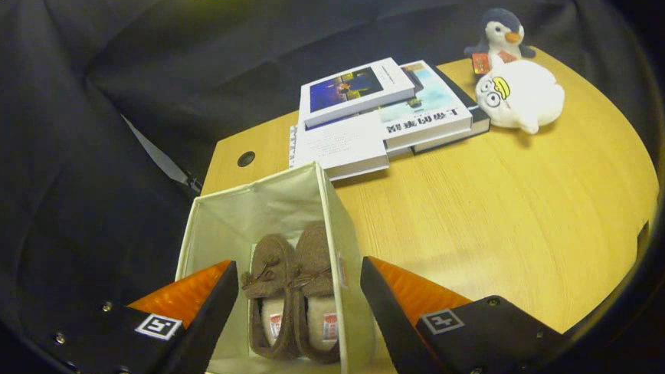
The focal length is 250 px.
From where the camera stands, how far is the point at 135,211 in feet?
2.21

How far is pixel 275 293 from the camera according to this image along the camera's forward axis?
0.34 metres

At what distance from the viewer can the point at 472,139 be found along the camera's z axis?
16.54 inches

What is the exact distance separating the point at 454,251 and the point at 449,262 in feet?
0.06

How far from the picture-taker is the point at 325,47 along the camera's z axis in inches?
23.59

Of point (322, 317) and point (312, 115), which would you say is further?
point (312, 115)

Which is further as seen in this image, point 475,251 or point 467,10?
point 467,10

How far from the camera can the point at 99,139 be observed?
558 millimetres

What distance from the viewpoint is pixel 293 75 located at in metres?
0.66

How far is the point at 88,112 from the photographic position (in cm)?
50.6

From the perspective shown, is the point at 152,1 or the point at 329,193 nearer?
the point at 329,193

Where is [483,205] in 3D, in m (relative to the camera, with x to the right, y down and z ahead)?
(0.242, 0.039, 0.348)

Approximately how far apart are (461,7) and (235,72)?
0.73 m

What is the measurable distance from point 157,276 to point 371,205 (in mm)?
808

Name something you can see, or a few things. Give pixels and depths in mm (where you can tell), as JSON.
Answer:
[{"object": "small penguin plush", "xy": [500, 38]}, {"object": "white plush toy", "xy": [522, 96]}, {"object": "wooden table", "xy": [514, 211]}, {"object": "open cream fabric storage box", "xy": [253, 207], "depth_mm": 342}]

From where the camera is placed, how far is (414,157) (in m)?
0.44

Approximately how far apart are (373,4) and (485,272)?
2.379 ft

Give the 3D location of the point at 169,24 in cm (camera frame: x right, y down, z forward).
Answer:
(-44.2, -51.9, 44.7)
